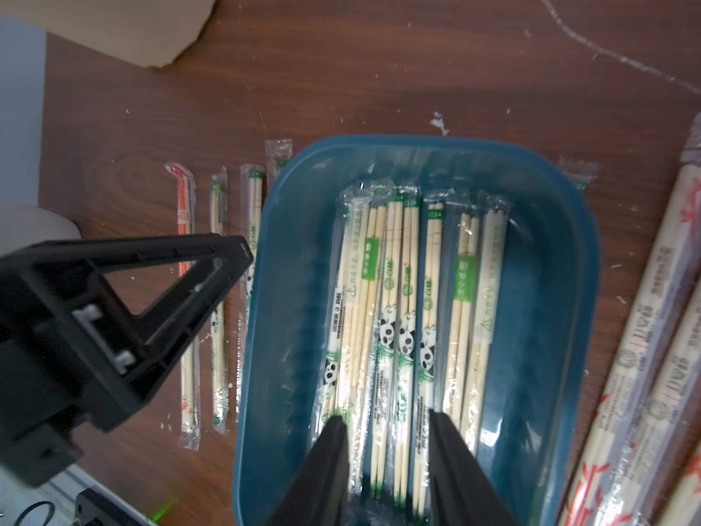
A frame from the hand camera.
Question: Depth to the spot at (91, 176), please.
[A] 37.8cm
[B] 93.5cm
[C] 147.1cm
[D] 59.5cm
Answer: A

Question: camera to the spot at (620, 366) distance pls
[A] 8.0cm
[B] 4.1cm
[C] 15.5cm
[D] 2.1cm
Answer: C

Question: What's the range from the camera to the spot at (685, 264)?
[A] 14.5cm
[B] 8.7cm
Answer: A

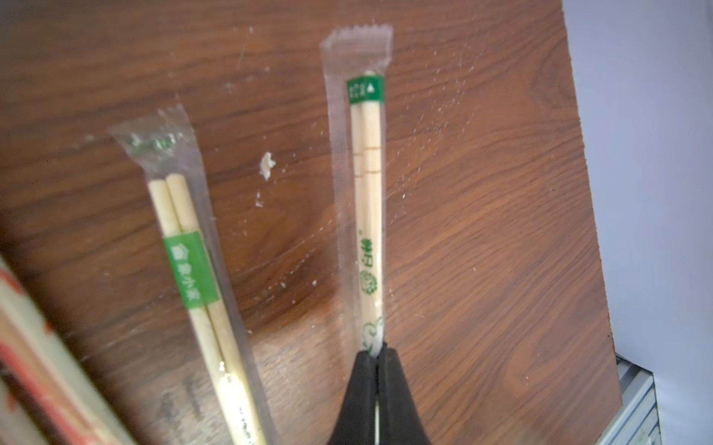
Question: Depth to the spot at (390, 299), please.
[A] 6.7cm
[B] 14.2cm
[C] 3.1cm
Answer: B

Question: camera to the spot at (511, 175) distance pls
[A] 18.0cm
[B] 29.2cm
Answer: A

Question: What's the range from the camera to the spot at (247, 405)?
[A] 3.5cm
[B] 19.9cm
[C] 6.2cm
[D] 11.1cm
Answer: D

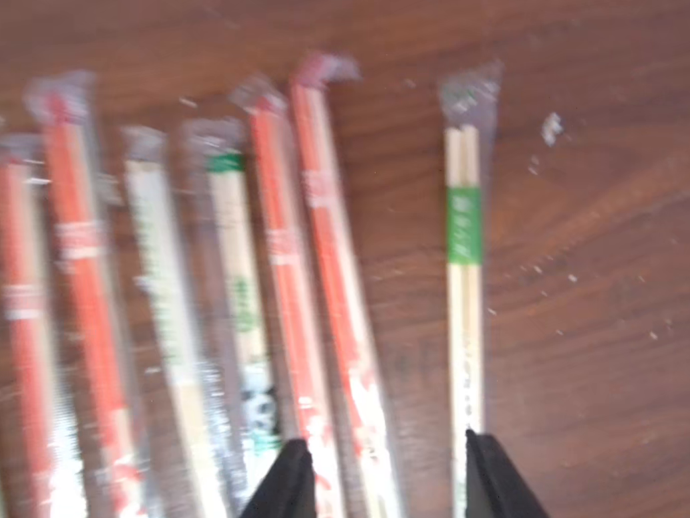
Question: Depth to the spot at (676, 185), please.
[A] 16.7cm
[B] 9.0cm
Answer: A

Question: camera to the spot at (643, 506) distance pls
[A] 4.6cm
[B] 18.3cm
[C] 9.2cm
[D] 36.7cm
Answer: B

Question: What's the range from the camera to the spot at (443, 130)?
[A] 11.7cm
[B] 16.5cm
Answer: B

